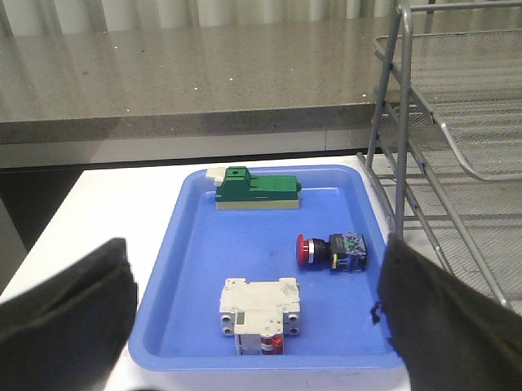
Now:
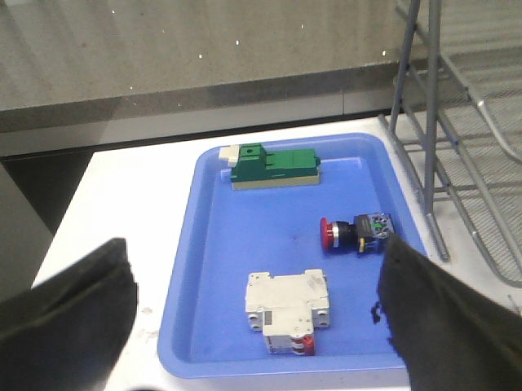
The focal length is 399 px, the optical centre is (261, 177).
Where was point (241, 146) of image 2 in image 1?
[227, 168]
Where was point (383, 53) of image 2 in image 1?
[364, 95]
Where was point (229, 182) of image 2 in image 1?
[213, 202]
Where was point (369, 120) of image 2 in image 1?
[348, 157]
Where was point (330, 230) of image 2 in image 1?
[306, 245]
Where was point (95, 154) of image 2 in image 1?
[84, 172]
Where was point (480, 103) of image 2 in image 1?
[443, 124]
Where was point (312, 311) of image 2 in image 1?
[284, 314]
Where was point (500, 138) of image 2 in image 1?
[460, 158]
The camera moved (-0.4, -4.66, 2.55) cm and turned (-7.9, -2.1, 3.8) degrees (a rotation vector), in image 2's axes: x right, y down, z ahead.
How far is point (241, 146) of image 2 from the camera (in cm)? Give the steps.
Same point in image 1: (227, 168)
Lens distortion: small
With the camera's turn undone = (227, 168) rotated by (7.9, 2.1, -3.8) degrees = (239, 114)
Shift in y = 114 − 146 = -32 px
Pixels from centre = 114 − 177 = -63 px
Depth = (focal length × move down − pixels from centre × move ahead) / shift = (399 × (-4.66) − (-63) × 2.55) / (-32) = (-1859.34 − (-160.65)) / (-32) = -1698.69 / (-32) = 53.1 cm
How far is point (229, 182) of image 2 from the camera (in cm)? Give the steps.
Same point in image 1: (213, 202)
Lens distortion: small
With the camera's turn undone = (213, 202) rotated by (7.9, 2.1, -3.8) degrees = (228, 150)
Shift in y = 150 − 182 = -32 px
Pixels from centre = 150 − 177 = -27 px
Depth = (focal length × move down − pixels from centre × move ahead) / shift = (399 × (-4.66) − (-27) × 2.55) / (-32) = (-1859.34 − (-68.85)) / (-32) = -1790.49 / (-32) = 56.0 cm
